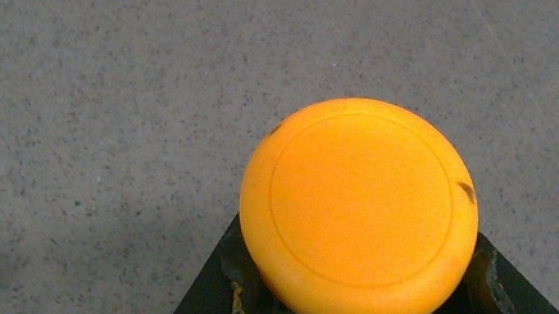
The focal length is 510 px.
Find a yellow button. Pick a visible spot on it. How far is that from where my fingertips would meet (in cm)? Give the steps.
Where the fingertips would meet: pixel (343, 188), depth ≈ 10.2 cm
Yellow button: pixel (359, 204), depth ≈ 7.6 cm
Ahead = object depth − fingertip depth = 7.6 − 10.2 = -2.6 cm
Right of the fingertips ≈ 0.0 cm
Down from the fingertips ≈ -0.2 cm
Distance = √(ahead² + right² + down²) = √((-2.6)² + 0.0² + (-0.2)²) = 2.6 cm
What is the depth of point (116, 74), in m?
0.312
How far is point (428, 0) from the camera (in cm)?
43.9
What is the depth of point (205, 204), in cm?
27.5
